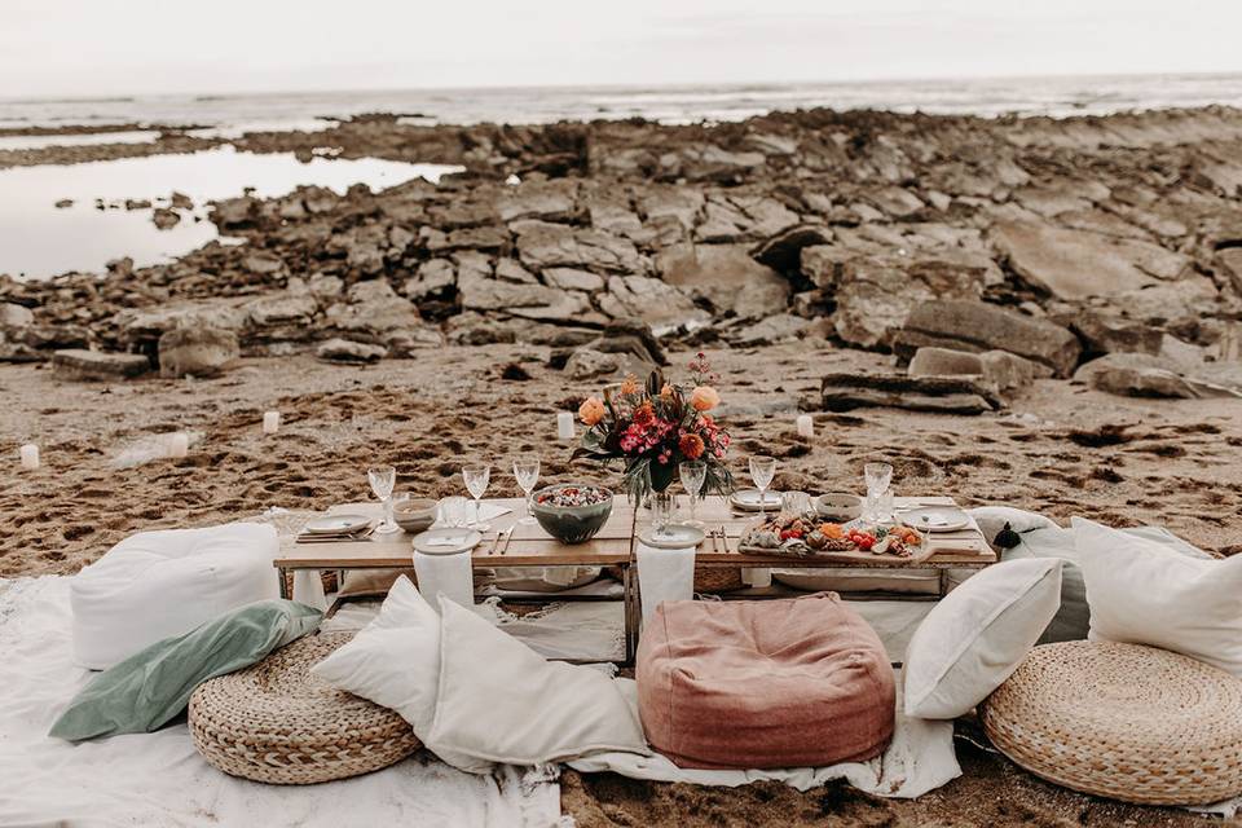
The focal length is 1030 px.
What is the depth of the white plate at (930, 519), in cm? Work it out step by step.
Edges: (898, 518), (971, 518)
Real size ≈ 31.1 cm
Apparent size = 971 - 898 = 73 px
Distance from the camera = focal length × real size / apparent size = 1030 × 31.1 / 73 = 438.8 cm
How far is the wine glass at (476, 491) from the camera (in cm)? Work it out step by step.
Edges: (477, 463), (477, 526)
Real size ≈ 27.9 cm
Apparent size = 526 - 463 = 63 px
Distance from the camera = focal length × real size / apparent size = 1030 × 27.9 / 63 = 456.1 cm
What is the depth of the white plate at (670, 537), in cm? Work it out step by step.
Edges: (638, 537), (704, 535)
Real size ≈ 27.3 cm
Apparent size = √((704 - 638)² + (537 - 535)²) = 66 px
Distance from the camera = focal length × real size / apparent size = 1030 × 27.3 / 66 = 426.0 cm
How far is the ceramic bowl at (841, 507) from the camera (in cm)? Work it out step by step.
Edges: (813, 506), (863, 506)
Real size ≈ 21.7 cm
Apparent size = 863 - 813 = 50 px
Distance from the camera = focal length × real size / apparent size = 1030 × 21.7 / 50 = 447.0 cm
